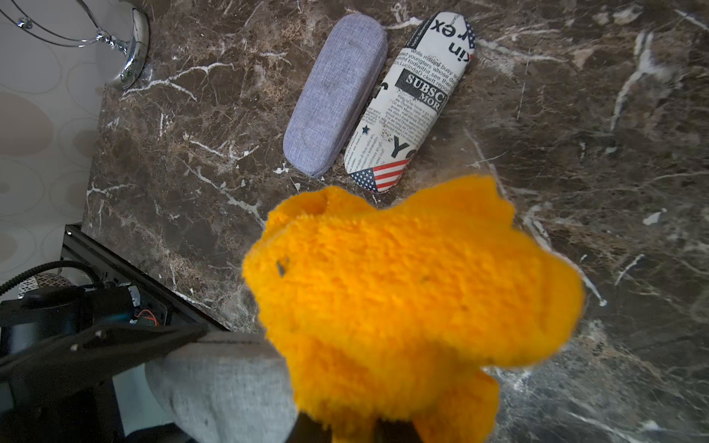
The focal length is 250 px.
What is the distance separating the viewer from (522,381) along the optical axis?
211 millimetres

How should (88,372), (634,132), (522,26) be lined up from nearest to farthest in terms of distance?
(88,372) → (634,132) → (522,26)

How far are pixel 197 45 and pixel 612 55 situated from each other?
519 millimetres

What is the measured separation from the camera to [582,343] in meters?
0.197

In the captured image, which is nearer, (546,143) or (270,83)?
(546,143)

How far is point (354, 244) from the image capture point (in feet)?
0.214

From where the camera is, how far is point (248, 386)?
11.8cm

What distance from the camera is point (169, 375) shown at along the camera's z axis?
0.154m

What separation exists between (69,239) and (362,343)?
0.800 metres

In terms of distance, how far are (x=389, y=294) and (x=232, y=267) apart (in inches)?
13.56

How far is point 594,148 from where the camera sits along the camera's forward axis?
0.648 feet

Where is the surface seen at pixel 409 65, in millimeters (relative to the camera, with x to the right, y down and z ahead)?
(50, -128, 220)

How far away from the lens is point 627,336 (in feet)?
0.611

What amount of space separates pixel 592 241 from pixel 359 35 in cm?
26.6

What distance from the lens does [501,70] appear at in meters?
0.225

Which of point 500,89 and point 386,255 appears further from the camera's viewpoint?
point 500,89

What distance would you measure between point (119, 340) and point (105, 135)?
559 mm

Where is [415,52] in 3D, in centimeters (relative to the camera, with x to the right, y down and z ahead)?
(5.5, -13.7, 21.9)

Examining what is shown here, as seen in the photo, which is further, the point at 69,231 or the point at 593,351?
the point at 69,231

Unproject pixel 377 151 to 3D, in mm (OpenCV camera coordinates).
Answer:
(23, -60, 234)

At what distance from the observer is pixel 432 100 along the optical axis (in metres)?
0.219

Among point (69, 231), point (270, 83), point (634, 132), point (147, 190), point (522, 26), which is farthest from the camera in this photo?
point (69, 231)

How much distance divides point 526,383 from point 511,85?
0.797ft
